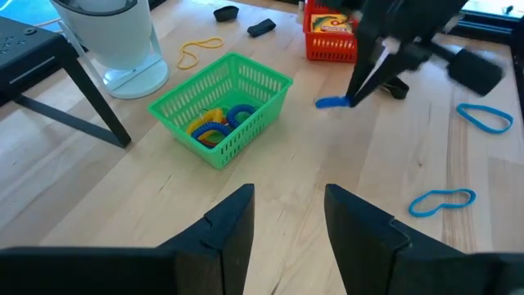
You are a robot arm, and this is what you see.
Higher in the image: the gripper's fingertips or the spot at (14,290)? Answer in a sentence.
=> In the image, the gripper's fingertips appear higher than the spot at (14,290).
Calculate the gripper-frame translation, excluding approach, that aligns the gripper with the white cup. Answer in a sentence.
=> To center the white cup on the tool axis, the gripper moves 19.7 cm left and 7.6 cm up.
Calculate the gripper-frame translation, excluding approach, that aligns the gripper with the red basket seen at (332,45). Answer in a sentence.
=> To center the red basket seen at (332,45) on the tool axis, the gripper moves 10.1 cm right and 6.9 cm up.
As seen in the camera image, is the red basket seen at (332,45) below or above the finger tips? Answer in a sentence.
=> In the camera image, the red basket seen at (332,45) is above the finger tips.
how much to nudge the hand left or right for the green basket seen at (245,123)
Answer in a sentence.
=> The lateral move that lines the hand up with the green basket seen at (245,123) is 3.2 cm left.
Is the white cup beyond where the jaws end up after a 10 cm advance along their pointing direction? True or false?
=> true
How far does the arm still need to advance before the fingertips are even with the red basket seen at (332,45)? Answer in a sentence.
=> The forward offset of the red basket seen at (332,45) from the gripper's fingertips along the tool axis is 36.9 cm.
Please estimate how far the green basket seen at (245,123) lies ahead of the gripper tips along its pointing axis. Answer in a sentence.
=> The fingertips would come level with the green basket seen at (245,123) after a forward move of 19.1 cm.
